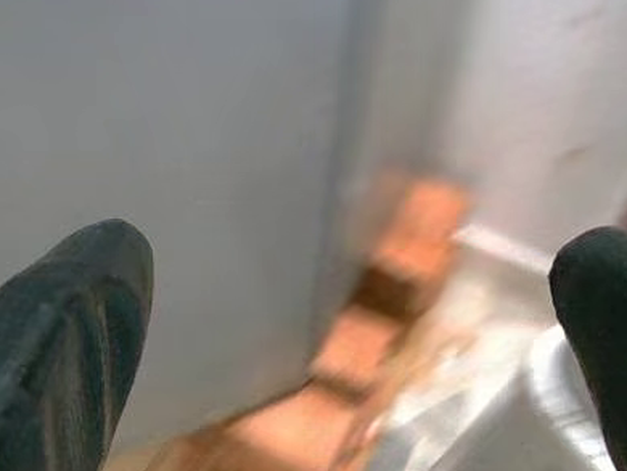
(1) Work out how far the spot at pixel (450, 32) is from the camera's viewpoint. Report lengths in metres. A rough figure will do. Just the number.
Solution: 0.86
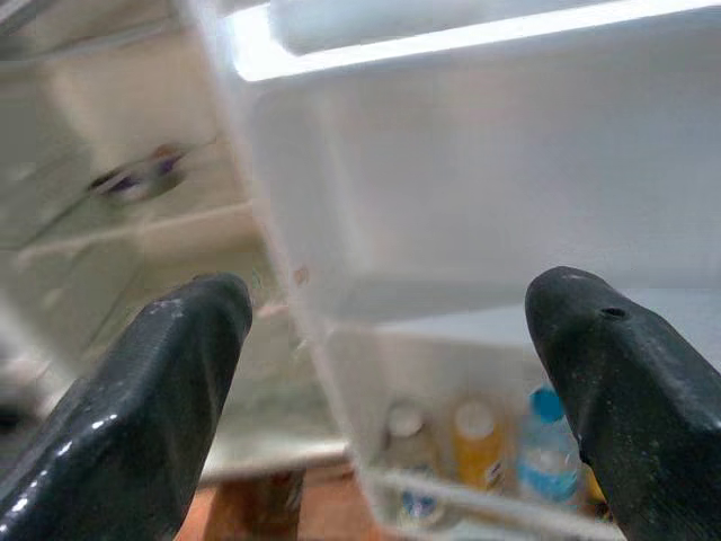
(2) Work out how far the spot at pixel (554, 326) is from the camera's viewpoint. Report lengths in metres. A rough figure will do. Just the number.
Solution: 0.09
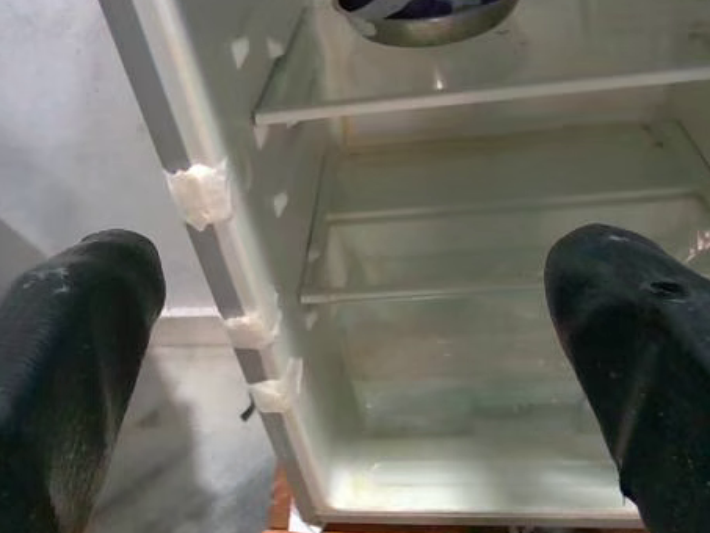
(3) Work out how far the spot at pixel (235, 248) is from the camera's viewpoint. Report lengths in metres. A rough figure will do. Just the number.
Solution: 0.42
